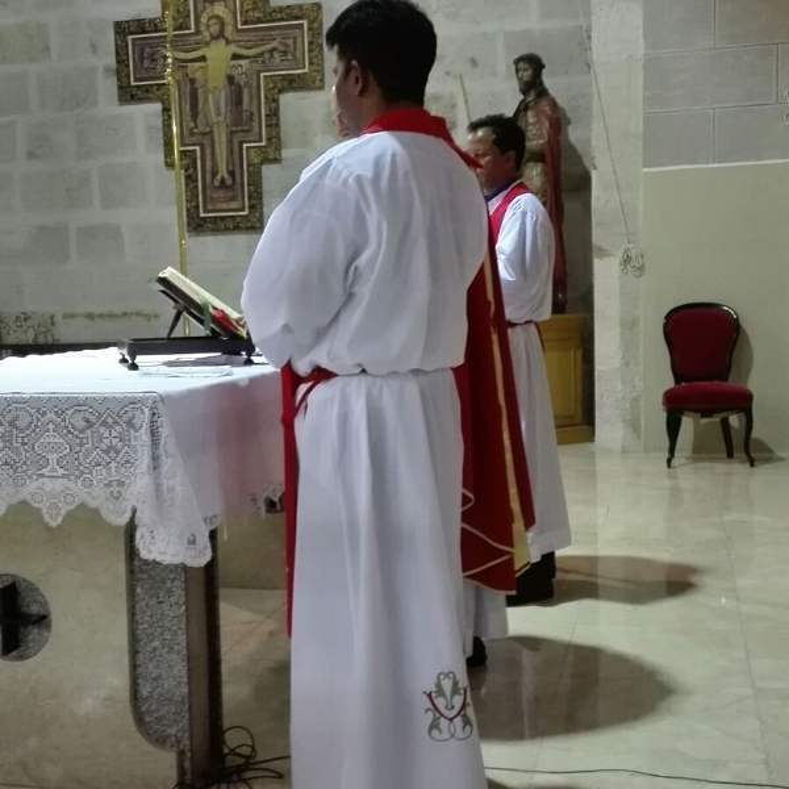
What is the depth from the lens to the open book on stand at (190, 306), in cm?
260.7
